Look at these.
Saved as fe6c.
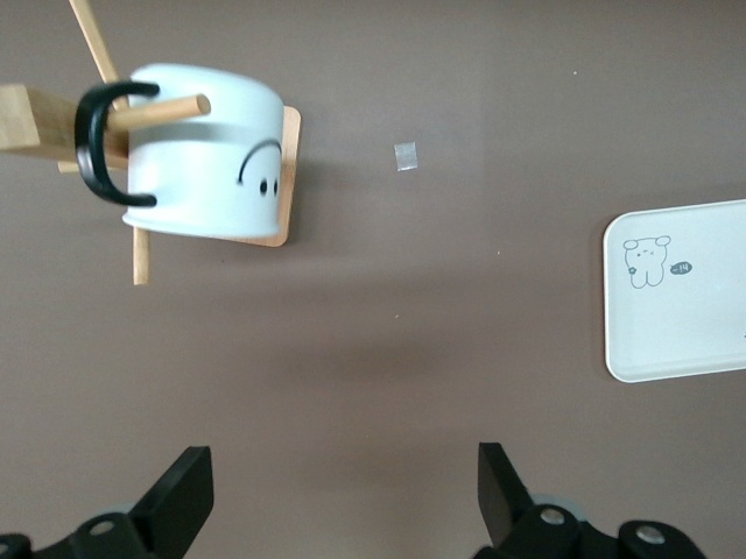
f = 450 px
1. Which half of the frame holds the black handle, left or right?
left
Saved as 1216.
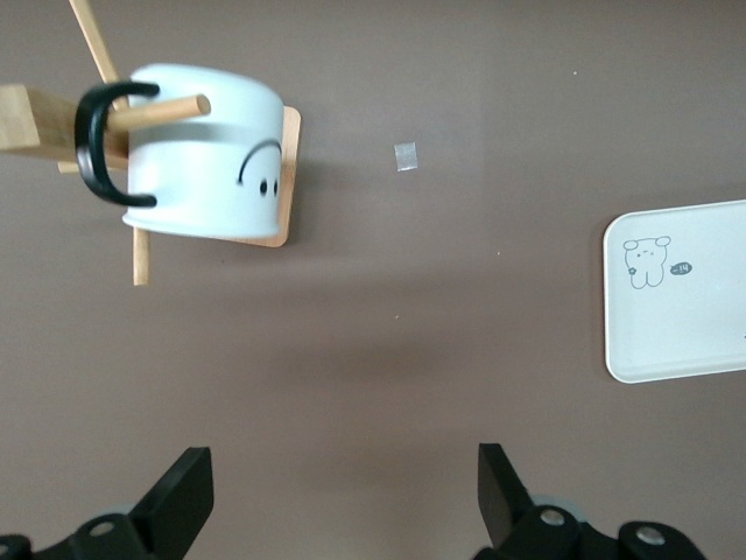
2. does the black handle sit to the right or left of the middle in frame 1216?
left
